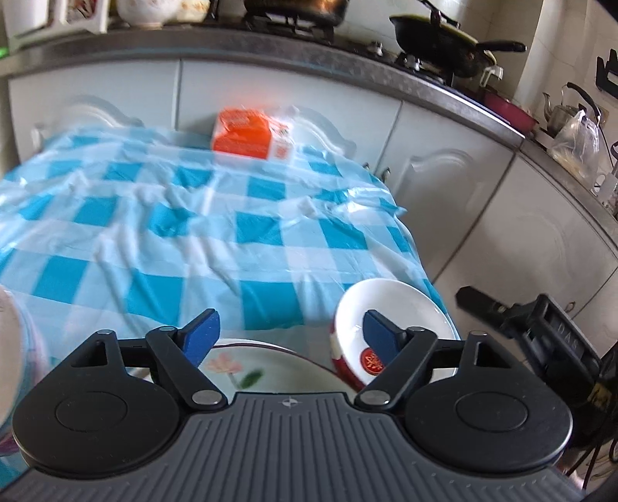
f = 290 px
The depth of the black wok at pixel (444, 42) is 0.49 m.
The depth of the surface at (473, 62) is 0.50 m.
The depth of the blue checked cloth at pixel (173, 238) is 0.26 m.
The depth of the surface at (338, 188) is 0.42 m.
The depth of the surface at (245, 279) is 0.25 m.
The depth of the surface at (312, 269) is 0.28 m.
